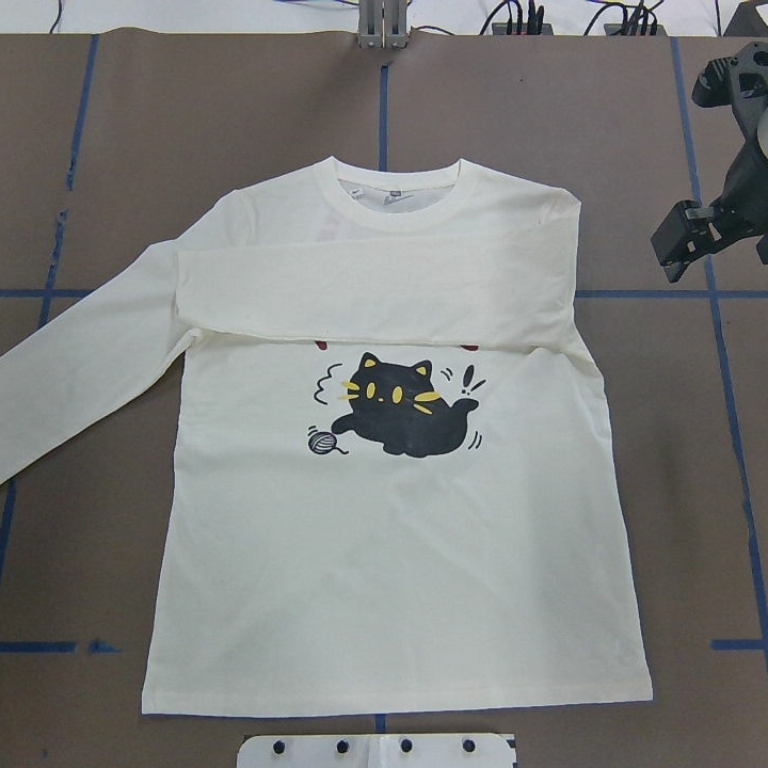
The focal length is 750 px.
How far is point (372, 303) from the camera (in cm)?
88.9
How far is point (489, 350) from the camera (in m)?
0.870
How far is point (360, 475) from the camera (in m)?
0.815
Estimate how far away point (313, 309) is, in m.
0.890
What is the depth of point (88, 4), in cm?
120.1
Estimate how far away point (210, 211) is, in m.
0.929
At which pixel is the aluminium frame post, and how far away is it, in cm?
(382, 25), 99.3 cm
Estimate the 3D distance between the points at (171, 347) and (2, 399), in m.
0.200
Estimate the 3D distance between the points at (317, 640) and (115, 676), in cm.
20.2
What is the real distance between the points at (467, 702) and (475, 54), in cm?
82.3
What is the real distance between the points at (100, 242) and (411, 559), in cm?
54.3
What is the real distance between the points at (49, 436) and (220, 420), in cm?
18.7
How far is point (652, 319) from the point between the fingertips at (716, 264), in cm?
20.2
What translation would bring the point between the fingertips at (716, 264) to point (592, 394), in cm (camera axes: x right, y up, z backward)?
-7.5, -12.4, -15.8
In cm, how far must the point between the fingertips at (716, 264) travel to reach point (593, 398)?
21.6
